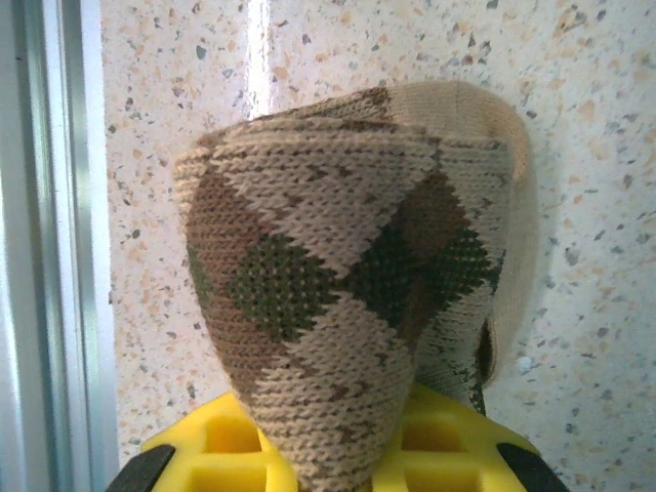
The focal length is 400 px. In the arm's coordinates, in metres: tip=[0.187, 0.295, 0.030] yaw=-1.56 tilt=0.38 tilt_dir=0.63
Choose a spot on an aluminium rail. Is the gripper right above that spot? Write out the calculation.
Aluminium rail: pixel (51, 257)
Going straight down, the gripper lands at: (353, 357)
Error right in the picture: about -0.111 m
Error up in the picture: about 0.025 m
Picture right, in the arm's axes = (cos(yaw), sin(yaw)) = (cos(-1.56), sin(-1.56)) = (0.011, -1.000)
Picture up, in the arm's axes = (-sin(yaw), cos(yaw)) = (1.000, 0.011)
Move = error right * picture right + error up * picture up = -0.111 * (0.011, -1.000) + 0.025 * (1.000, 0.011) = (0.024, 0.111) m
Target = tip + move = (0.187, 0.295) + (0.024, 0.111) = (0.211, 0.406) m
Length of the move = sqrt(0.024^2 + 0.111^2) = 0.114 m
Lined up (within 0.02 m)? 0.114 >= 0.02, so no
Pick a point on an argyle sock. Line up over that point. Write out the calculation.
Argyle sock: pixel (338, 277)
Going straight down, the gripper lands at: (353, 357)
Error right in the picture: about 0.008 m, ignoring height (the point only appears left of the landing spot because of the viewpoint)
Error up in the picture: about 0.036 m
Picture right, in the arm's axes = (cos(yaw), sin(yaw)) = (cos(-1.56), sin(-1.56)) = (0.011, -1.000)
Picture up, in the arm's axes = (-sin(yaw), cos(yaw)) = (1.000, 0.011)
Move = error right * picture right + error up * picture up = 0.008 * (0.011, -1.000) + 0.036 * (1.000, 0.011) = (0.036, -0.008) m
Target = tip + move = (0.187, 0.295) + (0.036, -0.008) = (0.223, 0.287) m
Length of the move = sqrt(0.036^2 + (-0.008)^2) = 0.037 m
Lined up to begin with (within 0.02 m)? 0.037 >= 0.02, so no
